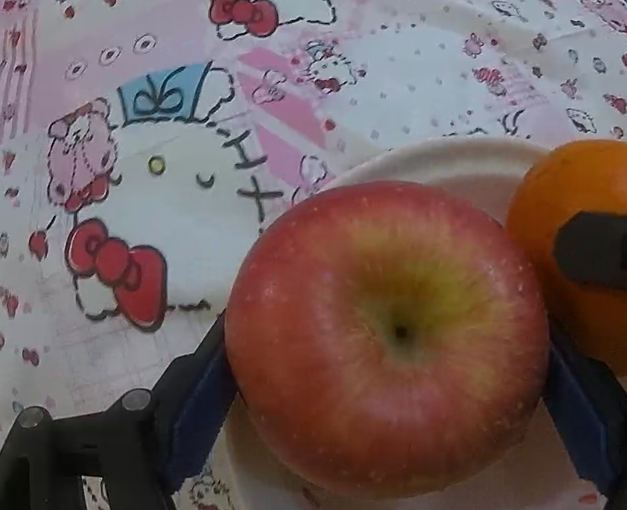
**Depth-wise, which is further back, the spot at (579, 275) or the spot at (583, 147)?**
spot at (583, 147)

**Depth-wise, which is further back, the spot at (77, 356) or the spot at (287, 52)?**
spot at (287, 52)

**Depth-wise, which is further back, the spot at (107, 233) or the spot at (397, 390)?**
spot at (107, 233)

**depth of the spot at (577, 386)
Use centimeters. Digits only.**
7.0

